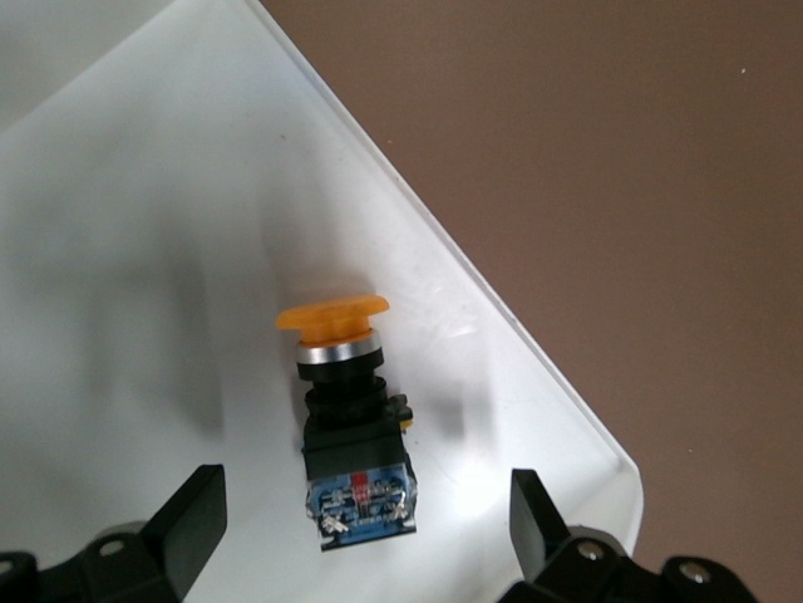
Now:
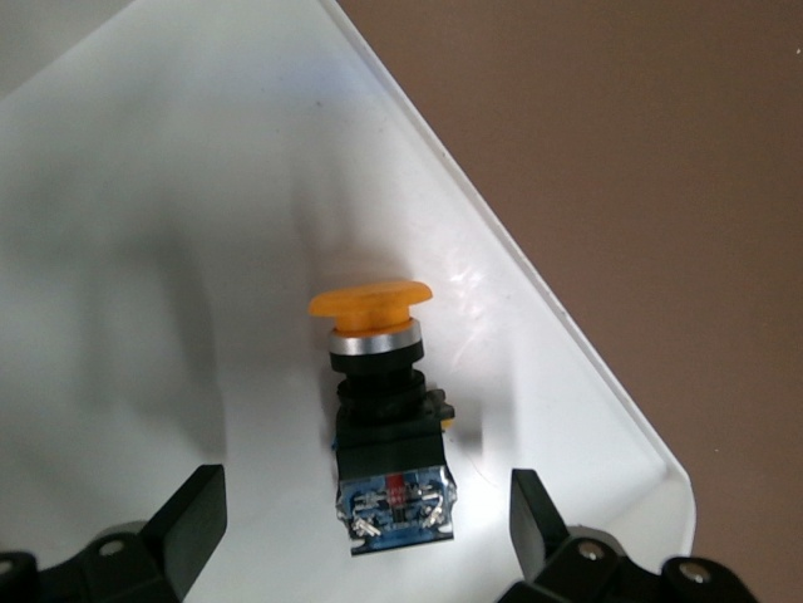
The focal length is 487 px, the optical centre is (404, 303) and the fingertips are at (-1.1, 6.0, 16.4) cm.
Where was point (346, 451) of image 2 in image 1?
[313, 453]
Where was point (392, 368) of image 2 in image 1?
[353, 375]
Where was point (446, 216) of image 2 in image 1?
[403, 235]
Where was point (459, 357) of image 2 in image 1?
[421, 363]
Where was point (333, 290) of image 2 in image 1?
[299, 305]
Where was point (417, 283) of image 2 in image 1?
[375, 296]
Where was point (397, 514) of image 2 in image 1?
[362, 510]
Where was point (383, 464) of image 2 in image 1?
[348, 463]
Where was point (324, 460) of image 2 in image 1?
[295, 462]
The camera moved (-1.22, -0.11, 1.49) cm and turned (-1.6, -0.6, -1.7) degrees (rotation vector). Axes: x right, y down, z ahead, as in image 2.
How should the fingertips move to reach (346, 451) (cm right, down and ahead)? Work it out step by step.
Same point in image 1: (313, 453)
Lens distortion: small
Corrected for the turn = (313, 453) rotated by (1.6, 0.6, 1.7) degrees = (315, 435)
Disparity in x = 315 - 346 = -31 px
Pixels from centre = 315 - 404 = -89 px
Depth = (focal length · move right - pixels from centre · move ahead) / disparity = (487 · (-1.22) - (-89) · 1.49) / (-31) = (-594.14 - (-132.61)) / (-31) = -461.53 / (-31) = 14.9 cm
Right of the camera = (x - centre x) · depth / focal length = (346 - 404) · 14.9 / 487 = -1.8 cm
Down from the camera = (y - centre y) · depth / focal length = (451 - 303) · 14.9 / 487 = 4.5 cm
Offset = (right, down, depth) - fingertips = (-1.8, 4.5, 14.9) - (-1.1, 6.0, 16.4) = (-0.7, -1.5, -1.5) cm
Between the fingers? maybe
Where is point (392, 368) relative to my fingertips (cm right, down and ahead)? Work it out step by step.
Same point in image 1: (353, 375)
Lens distortion: small
Corrected for the turn = (353, 375) rotated by (1.6, 0.6, 1.7) degrees = (356, 360)
Disparity in x = 356 - 392 = -36 px
Pixels from centre = 356 - 404 = -48 px
Depth = (focal length · move right - pixels from centre · move ahead) / disparity = (487 · (-1.22) - (-48) · 1.49) / (-36) = (-594.14 - (-71.52)) / (-36) = -522.62 / (-36) = 14.5 cm
Right of the camera = (x - centre x) · depth / focal length = (392 - 404) · 14.5 / 487 = -0.4 cm
Down from the camera = (y - centre y) · depth / focal length = (368 - 303) · 14.5 / 487 = 1.9 cm
Offset = (right, down, depth) - fingertips = (-0.4, 1.9, 14.5) - (-1.1, 6.0, 16.4) = (0.7, -4.1, -1.9) cm
Between the fingers? no
